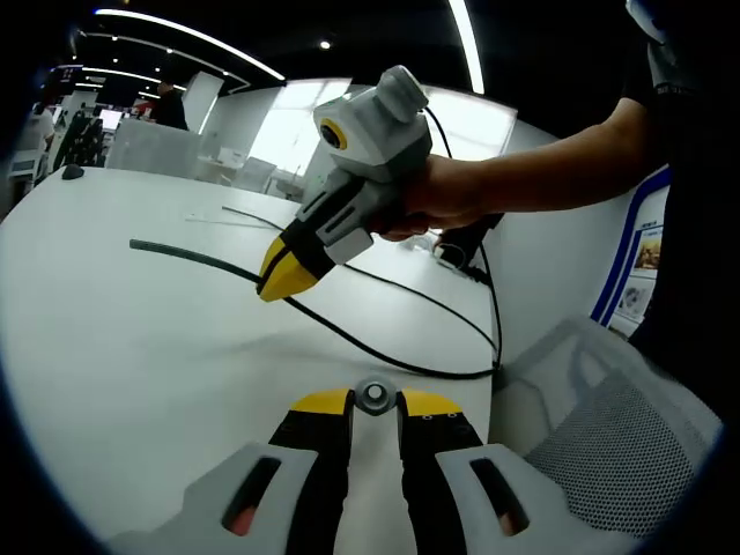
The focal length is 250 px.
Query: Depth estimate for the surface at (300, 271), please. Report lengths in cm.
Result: 17.0 centimetres
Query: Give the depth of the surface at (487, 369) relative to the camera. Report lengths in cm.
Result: 34.2 centimetres
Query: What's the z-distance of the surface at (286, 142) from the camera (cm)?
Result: 352.5 centimetres
